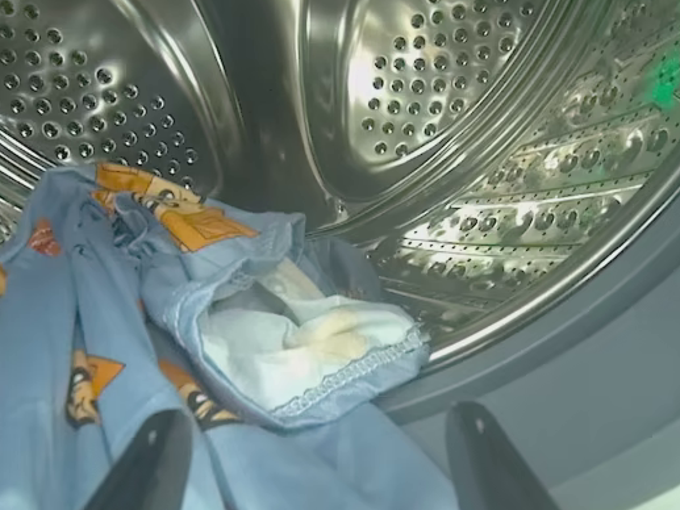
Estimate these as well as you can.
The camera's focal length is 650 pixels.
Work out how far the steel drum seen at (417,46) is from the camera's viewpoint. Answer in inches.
Around 18.0 inches.

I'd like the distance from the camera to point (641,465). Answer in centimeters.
Around 16.2 centimeters.

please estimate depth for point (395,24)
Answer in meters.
Around 0.444 meters.

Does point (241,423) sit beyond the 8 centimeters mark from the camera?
Yep.

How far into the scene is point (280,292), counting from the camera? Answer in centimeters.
Around 23.6 centimeters.

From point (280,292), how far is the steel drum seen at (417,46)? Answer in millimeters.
Around 281 millimeters.

